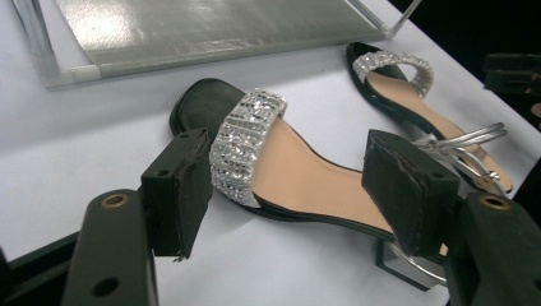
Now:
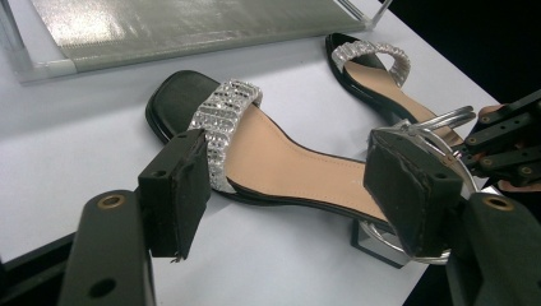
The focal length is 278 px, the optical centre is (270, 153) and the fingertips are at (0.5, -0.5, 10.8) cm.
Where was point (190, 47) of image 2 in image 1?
[213, 54]
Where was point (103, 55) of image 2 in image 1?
[128, 61]
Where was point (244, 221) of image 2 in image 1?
[267, 236]
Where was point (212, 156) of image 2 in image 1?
[240, 170]
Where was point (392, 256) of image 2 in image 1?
[419, 279]
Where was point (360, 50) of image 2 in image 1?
[383, 61]
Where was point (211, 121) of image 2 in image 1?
[238, 134]
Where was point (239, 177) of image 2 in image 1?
[264, 192]
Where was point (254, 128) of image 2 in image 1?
[279, 140]
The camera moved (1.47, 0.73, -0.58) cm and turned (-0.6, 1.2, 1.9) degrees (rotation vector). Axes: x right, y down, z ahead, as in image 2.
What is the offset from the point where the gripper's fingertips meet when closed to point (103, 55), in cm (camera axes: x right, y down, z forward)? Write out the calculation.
In image 1: (128, 61)
Lens distortion: small
With the camera's turn undone = (128, 61) rotated by (0.6, -1.2, -1.9) degrees = (117, 62)
Disparity in x = 117 − 103 = 14 px
Pixels from centre = 117 − 270 = -153 px
Depth = (focal length × move right − pixels from centre × move ahead) / disparity = (278 × 1.47 − (-153) × (-0.58)) / 14 = (408.66 − 88.74) / 14 = 319.92 / 14 = 22.9 cm
Right of the camera ≈ -13.9 cm
Down from the camera ≈ -8.2 cm
Offset = (right, down, depth) − fingertips = (-13.9, -8.2, 22.9) − (0.5, -0.5, 10.8) = (-14.4, -7.7, 12.1) cm
Would the fingertips close on that exact spot? no
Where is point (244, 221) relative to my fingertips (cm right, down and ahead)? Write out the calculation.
In image 1: (267, 236)
Lens distortion: small
With the camera's turn undone = (267, 236) rotated by (0.6, -1.2, -1.9) degrees = (264, 233)
Disparity in x = 264 − 244 = 20 px
Pixels from centre = 264 − 270 = -6 px
Depth = (focal length × move right − pixels from centre × move ahead) / disparity = (278 × 1.47 − (-6) × (-0.58)) / 20 = (408.66 − 3.48) / 20 = 405.18 / 20 = 20.3 cm
Right of the camera = (x − centre x) × depth / focal length = (244 − 270) × 20.3 / 278 = -1.9 cm
Down from the camera = (y − centre y) × depth / focal length = (221 − 153) × 20.3 / 278 = 5.0 cm
Offset = (right, down, depth) − fingertips = (-1.9, 5.0, 20.3) − (0.5, -0.5, 10.8) = (-2.4, 5.5, 9.5) cm
Would the fingertips close on that exact spot? no
